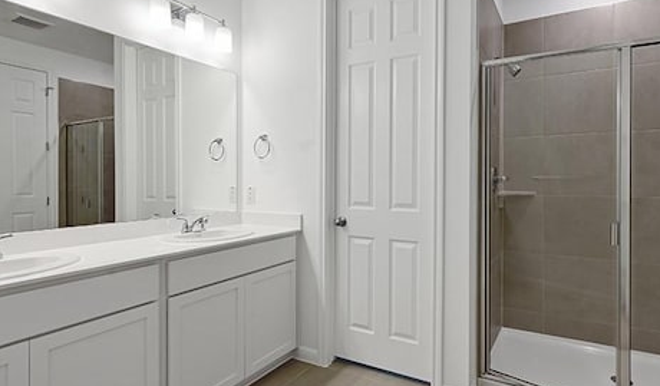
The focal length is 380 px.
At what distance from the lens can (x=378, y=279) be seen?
7.45 ft

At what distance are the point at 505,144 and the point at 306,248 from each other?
144 centimetres

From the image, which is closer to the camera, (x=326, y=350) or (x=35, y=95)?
(x=35, y=95)

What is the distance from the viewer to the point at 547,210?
2382 mm

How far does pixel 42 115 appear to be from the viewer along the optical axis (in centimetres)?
189

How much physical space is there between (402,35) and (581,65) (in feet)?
3.69

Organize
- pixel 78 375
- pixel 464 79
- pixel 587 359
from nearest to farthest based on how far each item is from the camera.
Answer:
pixel 78 375 < pixel 464 79 < pixel 587 359

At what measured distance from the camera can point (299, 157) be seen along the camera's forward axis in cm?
248

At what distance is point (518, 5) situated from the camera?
261 centimetres

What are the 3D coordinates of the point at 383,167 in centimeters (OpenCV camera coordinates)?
(33, -16, 222)

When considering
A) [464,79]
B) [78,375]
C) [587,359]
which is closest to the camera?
[78,375]

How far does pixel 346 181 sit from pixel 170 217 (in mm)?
1084

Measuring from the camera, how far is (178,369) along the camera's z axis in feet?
5.97

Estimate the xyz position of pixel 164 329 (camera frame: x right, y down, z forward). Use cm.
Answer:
(-71, 59, 177)

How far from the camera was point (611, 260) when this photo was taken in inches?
80.3

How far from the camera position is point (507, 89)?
2.22m

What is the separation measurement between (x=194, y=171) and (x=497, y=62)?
1956 millimetres

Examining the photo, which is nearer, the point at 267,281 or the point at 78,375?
the point at 78,375

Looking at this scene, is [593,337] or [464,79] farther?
[593,337]

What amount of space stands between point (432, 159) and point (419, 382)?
4.16ft

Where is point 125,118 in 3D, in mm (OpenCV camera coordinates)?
(-1099, -413, 2208)

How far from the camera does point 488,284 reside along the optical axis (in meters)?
2.11

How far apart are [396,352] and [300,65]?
1.87 m
